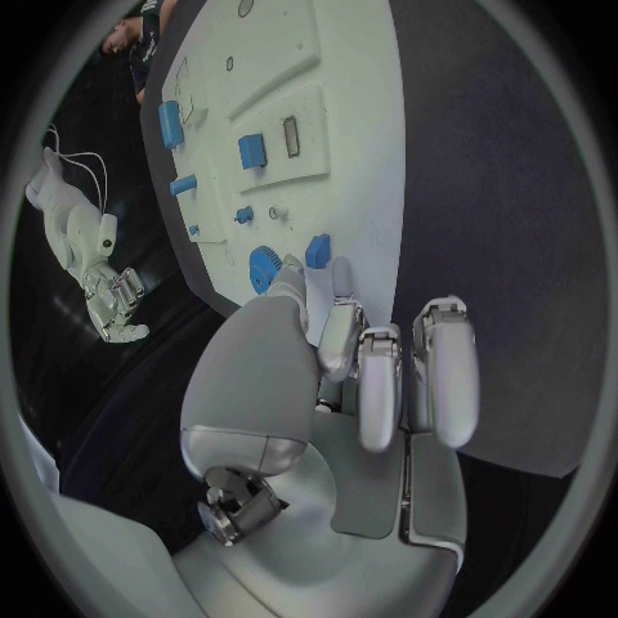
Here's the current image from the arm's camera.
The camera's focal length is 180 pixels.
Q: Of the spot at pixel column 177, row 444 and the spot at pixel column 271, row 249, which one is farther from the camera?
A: the spot at pixel column 177, row 444
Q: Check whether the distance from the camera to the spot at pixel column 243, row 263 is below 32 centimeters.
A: yes
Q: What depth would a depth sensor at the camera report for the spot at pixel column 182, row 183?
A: 18.1 centimeters
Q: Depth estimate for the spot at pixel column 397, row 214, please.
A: 10.6 centimeters
